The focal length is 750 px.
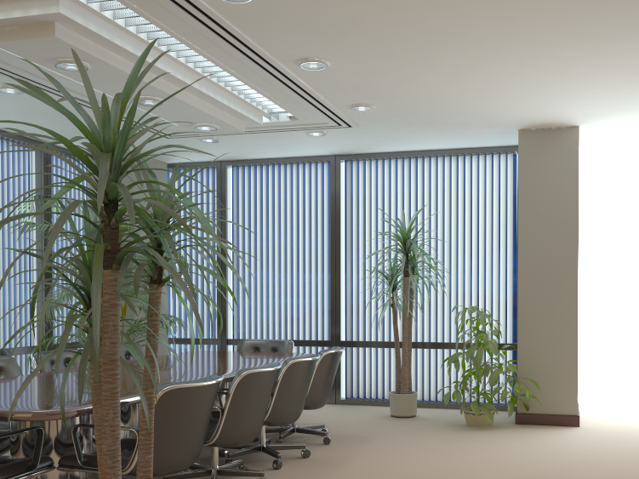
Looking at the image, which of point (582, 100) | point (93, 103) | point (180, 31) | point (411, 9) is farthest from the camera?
point (582, 100)

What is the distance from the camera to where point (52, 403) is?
410cm

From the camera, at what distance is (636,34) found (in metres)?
4.94

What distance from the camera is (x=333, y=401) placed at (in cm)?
904

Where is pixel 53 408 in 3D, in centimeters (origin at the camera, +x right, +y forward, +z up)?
(-138, 393, -88)

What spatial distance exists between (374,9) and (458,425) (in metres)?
4.46

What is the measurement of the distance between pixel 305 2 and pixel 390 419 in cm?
481

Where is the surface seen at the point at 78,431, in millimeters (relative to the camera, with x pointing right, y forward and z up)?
(-1503, 4695, -1203)

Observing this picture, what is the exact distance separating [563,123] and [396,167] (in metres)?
2.28

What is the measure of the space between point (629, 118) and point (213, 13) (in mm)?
4417

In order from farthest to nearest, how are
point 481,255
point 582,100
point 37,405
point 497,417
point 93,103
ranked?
1. point 481,255
2. point 497,417
3. point 582,100
4. point 37,405
5. point 93,103

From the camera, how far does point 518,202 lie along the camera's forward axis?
7.69 metres

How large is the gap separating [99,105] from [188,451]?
3774 millimetres

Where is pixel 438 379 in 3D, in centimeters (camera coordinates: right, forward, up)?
(142, 878, -166)

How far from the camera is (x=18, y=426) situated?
4.62 m

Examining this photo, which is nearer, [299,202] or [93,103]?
[93,103]

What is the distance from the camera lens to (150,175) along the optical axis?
7.82 feet

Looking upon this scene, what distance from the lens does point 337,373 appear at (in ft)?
29.7

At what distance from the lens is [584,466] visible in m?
5.60

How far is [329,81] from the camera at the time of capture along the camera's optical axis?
6.13m

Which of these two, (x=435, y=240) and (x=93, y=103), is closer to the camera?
(x=93, y=103)

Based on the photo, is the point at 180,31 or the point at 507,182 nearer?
the point at 180,31

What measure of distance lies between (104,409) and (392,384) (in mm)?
7094
